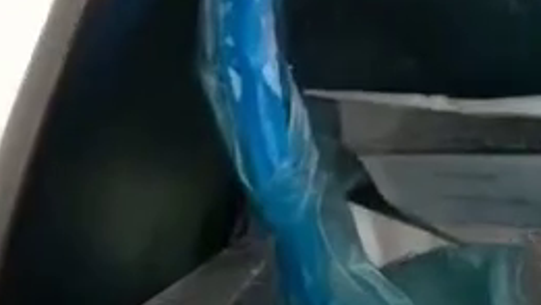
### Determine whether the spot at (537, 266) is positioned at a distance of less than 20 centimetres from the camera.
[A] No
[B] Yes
B

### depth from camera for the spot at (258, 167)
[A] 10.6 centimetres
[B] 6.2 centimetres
A

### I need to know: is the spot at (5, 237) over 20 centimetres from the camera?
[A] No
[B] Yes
A

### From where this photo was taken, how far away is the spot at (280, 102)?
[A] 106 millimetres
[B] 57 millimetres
A

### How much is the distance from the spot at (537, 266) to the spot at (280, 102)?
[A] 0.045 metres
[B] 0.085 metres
A

